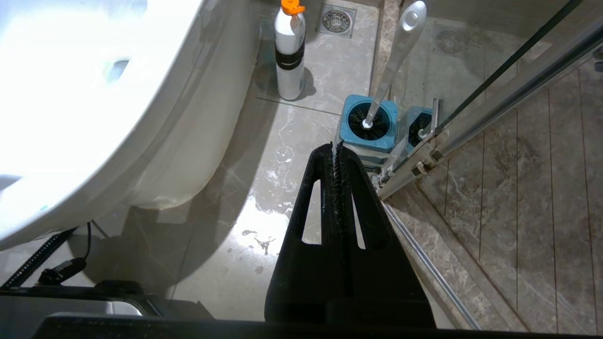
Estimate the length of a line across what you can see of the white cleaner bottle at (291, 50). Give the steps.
True size ≈ 5.7 cm
Opposite edges: (275, 50), (304, 50)
Apparent size = 304 − 275 = 29 px
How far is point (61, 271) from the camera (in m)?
0.481
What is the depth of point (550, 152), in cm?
74.0
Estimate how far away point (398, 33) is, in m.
0.321
